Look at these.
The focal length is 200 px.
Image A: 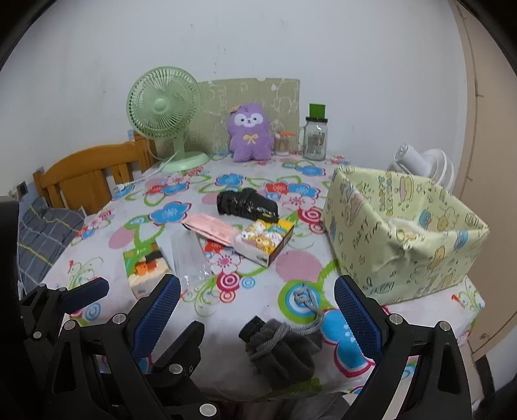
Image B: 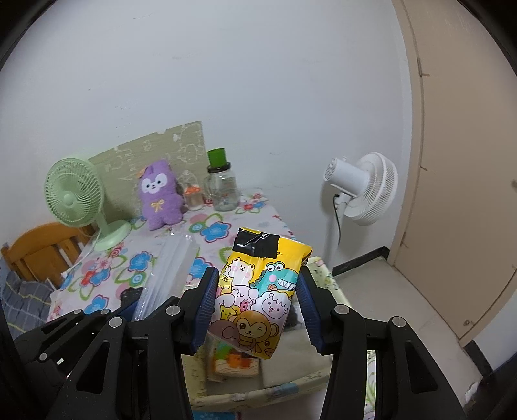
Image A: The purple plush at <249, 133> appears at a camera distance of 22.7 inches.
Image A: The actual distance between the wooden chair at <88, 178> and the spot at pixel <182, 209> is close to 29.9 inches.
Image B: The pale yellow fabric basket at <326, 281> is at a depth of 9.0 inches.
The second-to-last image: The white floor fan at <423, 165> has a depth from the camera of 22.2 inches.
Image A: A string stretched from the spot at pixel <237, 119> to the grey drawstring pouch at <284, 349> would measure 25.1 inches.
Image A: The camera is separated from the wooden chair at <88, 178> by 26.7 inches.
